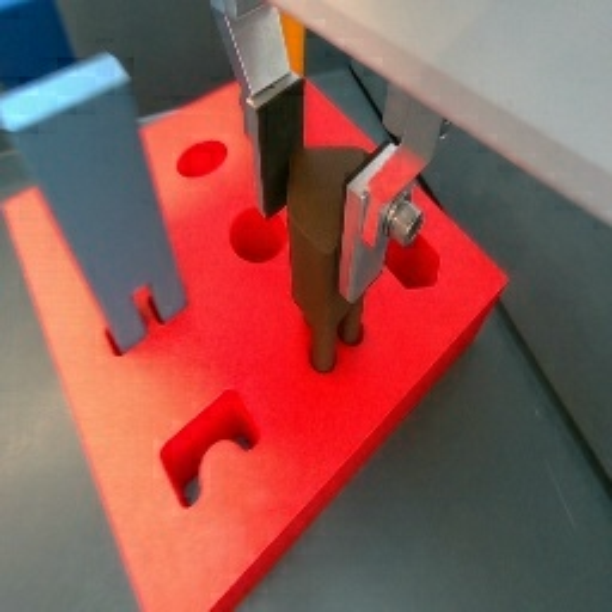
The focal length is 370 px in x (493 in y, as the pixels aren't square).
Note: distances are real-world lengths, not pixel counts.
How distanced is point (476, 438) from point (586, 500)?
0.065 meters

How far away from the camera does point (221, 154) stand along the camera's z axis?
0.917ft

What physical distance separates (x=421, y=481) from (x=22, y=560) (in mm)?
221

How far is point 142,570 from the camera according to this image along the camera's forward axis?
152 millimetres

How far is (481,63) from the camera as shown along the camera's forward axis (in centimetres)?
6.3

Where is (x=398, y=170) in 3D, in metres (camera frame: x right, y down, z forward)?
(0.029, -0.030, 0.109)

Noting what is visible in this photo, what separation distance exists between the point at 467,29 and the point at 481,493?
21.1cm

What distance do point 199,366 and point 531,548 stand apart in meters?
0.198

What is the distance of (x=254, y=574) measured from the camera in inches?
6.91

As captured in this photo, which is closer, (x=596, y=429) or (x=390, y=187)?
(x=390, y=187)

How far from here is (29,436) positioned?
0.732 ft

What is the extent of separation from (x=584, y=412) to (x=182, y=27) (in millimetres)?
381

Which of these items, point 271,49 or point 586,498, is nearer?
point 271,49

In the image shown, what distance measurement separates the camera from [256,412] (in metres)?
0.183

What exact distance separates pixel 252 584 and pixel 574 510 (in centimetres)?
18.8

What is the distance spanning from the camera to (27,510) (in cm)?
20.6

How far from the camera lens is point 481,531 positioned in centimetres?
20.9

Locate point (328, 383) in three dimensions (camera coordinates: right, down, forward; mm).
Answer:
(15, 30, 191)

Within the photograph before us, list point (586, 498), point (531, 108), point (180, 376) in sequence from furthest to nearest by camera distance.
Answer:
1. point (586, 498)
2. point (180, 376)
3. point (531, 108)

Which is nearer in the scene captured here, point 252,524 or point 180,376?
point 252,524

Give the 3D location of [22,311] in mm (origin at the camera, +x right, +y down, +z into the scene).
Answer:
(-195, 3, 261)

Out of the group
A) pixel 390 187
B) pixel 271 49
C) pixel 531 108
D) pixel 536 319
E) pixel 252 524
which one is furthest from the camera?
pixel 536 319

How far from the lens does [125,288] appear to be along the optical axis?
0.570ft
